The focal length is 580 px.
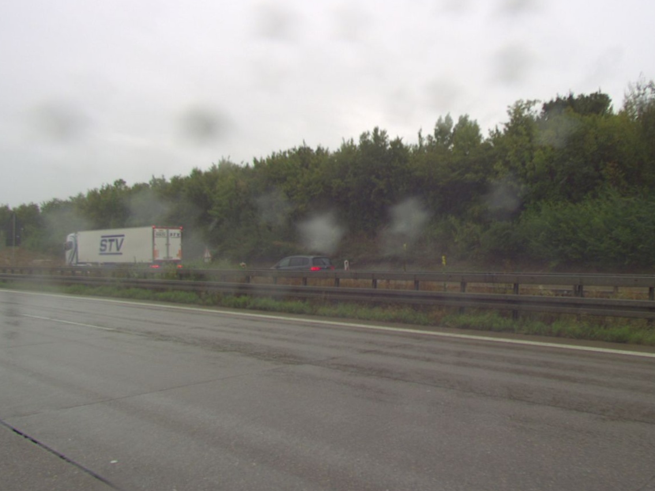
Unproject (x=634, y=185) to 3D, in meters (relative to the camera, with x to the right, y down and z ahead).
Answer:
(20.05, -3.85, 36.05)

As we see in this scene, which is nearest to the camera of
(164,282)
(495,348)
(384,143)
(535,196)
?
(495,348)

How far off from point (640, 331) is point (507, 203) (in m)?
32.7

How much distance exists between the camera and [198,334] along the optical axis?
11.5m

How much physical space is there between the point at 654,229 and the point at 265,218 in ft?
129

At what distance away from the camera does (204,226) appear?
6866cm

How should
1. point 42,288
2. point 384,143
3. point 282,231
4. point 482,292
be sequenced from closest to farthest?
point 482,292 → point 42,288 → point 384,143 → point 282,231

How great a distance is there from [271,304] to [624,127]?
2883 centimetres

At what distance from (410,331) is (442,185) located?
3407 centimetres

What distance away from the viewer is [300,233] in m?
55.9

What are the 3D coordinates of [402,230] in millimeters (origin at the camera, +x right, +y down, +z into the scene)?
(6349, -1251, 48223)

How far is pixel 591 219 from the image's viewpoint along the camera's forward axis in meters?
33.5

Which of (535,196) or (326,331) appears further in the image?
(535,196)

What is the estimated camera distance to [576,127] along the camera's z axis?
36460 millimetres

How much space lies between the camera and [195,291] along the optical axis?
19.7m

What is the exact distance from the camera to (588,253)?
33863 mm

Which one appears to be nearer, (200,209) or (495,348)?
(495,348)

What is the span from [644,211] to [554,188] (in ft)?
25.3

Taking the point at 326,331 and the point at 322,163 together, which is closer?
the point at 326,331

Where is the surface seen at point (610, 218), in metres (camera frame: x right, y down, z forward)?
(16.68, -1.55, 32.58)

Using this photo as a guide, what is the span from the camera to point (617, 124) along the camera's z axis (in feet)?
119

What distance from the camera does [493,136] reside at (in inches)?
1839

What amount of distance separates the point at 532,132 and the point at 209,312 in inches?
1261
